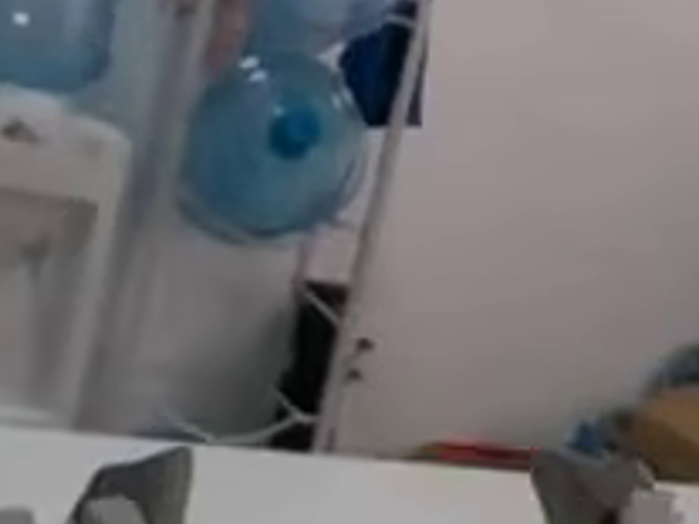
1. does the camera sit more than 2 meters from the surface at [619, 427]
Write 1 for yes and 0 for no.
1
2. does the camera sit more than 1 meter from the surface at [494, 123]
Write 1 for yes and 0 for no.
1
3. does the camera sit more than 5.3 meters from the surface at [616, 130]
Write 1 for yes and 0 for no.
0
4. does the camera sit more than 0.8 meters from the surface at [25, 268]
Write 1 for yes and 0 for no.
1
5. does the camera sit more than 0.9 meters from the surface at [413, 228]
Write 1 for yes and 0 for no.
1
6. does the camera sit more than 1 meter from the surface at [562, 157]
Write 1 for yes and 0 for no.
1
